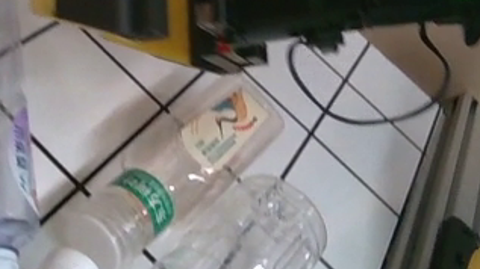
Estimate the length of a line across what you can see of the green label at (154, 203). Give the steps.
Actual span: about 3.7 cm
Opposite edges: (127, 171), (170, 222)
Apparent span = sqrt((170 - 127)^2 + (222 - 171)^2) = 67 px
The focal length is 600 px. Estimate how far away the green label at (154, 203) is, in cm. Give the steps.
Depth = focal length * actual span / apparent span = 600 * 3.7 / 67 = 33.1 cm
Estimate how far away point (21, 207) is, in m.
0.286
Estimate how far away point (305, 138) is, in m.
0.495
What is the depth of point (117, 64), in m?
0.446
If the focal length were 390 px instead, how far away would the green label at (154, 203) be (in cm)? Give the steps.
Depth = focal length * actual span / apparent span = 390 * 3.7 / 67 = 21.5 cm
